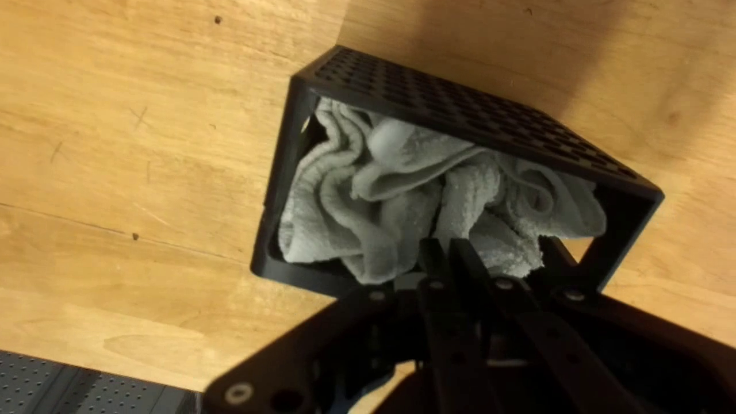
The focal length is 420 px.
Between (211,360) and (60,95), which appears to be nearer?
(60,95)

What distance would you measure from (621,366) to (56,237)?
1.204ft

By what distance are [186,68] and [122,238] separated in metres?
0.141

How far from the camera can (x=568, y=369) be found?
0.084 metres

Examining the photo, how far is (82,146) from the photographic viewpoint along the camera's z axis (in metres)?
0.286

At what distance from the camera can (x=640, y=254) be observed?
307 mm

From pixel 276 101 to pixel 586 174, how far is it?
0.188 m

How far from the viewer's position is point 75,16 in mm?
251

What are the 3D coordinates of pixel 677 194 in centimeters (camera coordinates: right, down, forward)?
(20.8, -1.0, 28.6)

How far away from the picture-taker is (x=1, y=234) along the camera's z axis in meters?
0.318

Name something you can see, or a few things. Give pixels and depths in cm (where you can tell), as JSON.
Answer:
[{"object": "black basket", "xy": [448, 124], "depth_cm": 14.8}, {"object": "crumpled grey-white towel", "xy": [344, 223]}]

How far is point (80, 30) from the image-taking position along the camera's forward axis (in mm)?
255

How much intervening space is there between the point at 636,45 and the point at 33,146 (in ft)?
1.284

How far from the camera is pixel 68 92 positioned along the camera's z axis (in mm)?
271

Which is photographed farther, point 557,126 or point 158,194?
point 158,194

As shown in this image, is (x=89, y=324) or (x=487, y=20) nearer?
(x=487, y=20)

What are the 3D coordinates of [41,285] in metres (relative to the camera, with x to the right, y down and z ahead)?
(-0.262, 0.061, 0.337)

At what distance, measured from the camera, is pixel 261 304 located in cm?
33.8
